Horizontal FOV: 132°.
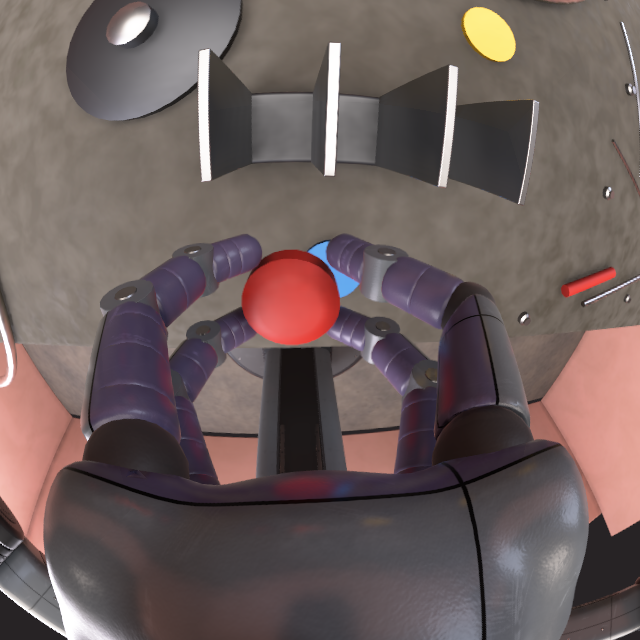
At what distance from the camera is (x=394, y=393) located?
1644 mm

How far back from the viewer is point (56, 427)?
4.749 feet

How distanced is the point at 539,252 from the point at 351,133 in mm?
306

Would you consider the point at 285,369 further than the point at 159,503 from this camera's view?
Yes

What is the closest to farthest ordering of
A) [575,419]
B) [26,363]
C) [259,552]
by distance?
[259,552] < [26,363] < [575,419]

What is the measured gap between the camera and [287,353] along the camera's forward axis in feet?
3.19

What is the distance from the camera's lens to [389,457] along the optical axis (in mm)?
1717

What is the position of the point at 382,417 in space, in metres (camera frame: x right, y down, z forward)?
(0.426, 0.665, 1.790)

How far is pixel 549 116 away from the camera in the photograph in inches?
7.50

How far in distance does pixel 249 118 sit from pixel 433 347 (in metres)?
1.47

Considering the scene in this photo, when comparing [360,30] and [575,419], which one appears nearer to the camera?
[360,30]

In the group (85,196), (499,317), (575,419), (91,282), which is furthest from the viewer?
(575,419)

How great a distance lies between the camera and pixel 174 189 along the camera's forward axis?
0.23 m

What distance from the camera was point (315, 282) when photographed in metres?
0.13

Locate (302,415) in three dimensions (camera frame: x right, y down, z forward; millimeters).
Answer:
(-50, 271, 759)

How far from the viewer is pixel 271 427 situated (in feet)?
2.37

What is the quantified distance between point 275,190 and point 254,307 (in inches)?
6.37

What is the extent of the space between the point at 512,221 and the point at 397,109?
22.0 centimetres

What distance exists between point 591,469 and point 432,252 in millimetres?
2625

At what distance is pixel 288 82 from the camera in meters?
0.19

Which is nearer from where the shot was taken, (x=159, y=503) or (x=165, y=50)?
(x=159, y=503)

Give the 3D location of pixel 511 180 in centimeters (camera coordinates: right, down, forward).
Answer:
(12.1, -8.8, 13.1)

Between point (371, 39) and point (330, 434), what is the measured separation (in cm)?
79.1
